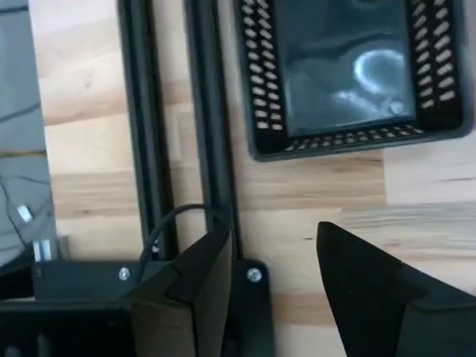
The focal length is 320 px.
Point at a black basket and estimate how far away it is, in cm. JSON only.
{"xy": [356, 75], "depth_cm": 21.6}
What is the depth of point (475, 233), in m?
0.204
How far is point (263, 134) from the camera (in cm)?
19.8
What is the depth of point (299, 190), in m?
0.235
